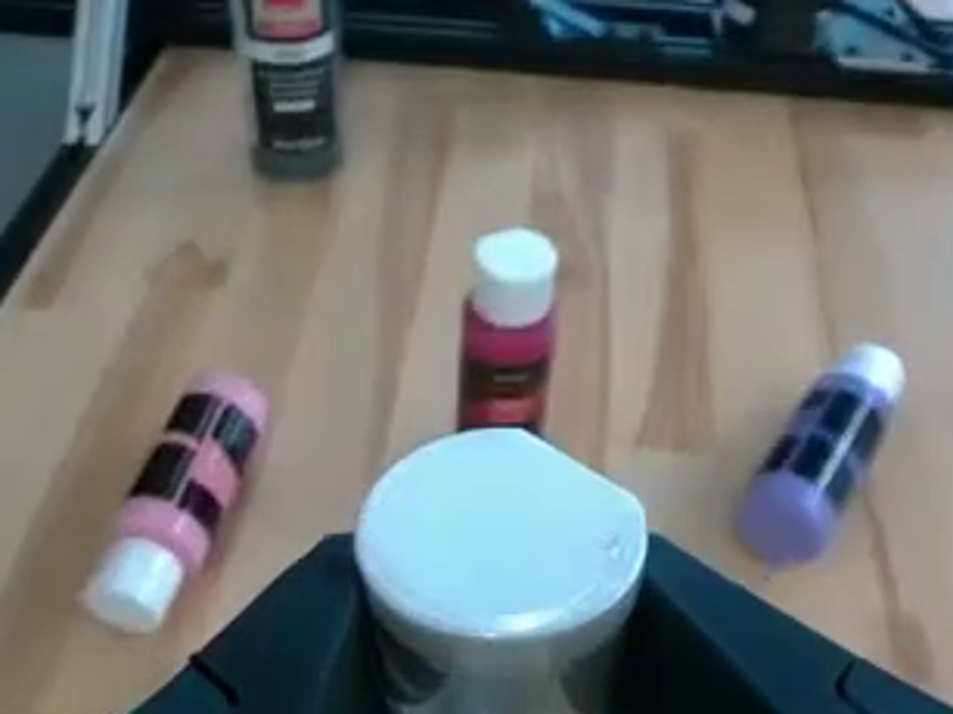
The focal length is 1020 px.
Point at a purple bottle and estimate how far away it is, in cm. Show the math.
Location: (817, 457)
Endpoints: (785, 434), (860, 472)
Size in pixels = √((860 − 785)² + (472 − 434)²) = 84 px
Real size ≈ 2.9 cm
Depth = focal length × real size / size in pixels = 1020 × 2.9 / 84 = 35.2 cm
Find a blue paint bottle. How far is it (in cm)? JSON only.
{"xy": [501, 535], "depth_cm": 9.4}
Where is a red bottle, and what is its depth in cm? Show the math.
Location: (507, 311)
Endpoints: (462, 328), (552, 333)
Size in pixels = √((552 − 462)² + (333 − 328)²) = 90 px
Real size ≈ 3.0 cm
Depth = focal length × real size / size in pixels = 1020 × 3.0 / 90 = 34.0 cm
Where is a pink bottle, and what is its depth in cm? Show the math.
Location: (184, 488)
Endpoints: (116, 627), (241, 377)
Size in pixels = √((241 − 116)² + (627 − 377)²) = 280 px
Real size ≈ 10.2 cm
Depth = focal length × real size / size in pixels = 1020 × 10.2 / 280 = 37.2 cm
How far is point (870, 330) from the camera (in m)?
0.448
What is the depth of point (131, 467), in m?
0.394
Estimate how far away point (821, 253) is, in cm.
48.6
